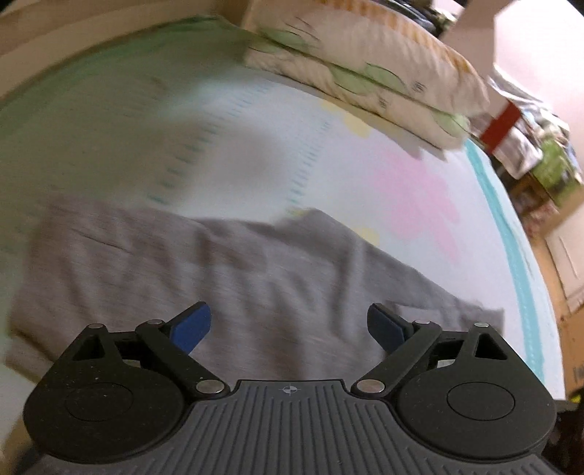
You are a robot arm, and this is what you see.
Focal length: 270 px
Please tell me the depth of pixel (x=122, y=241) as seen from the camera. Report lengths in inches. It's 7.9 inches away.
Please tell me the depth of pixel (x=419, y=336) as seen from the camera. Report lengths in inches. It's 3.2 inches away.
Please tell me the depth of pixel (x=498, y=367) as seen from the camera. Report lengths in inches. It's 2.2 inches away.
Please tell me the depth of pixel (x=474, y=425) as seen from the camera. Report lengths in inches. It's 1.6 inches away.
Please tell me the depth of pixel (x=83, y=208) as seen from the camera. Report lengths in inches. It's 7.7 inches away.
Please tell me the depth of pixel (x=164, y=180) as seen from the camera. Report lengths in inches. It's 11.3 inches away.
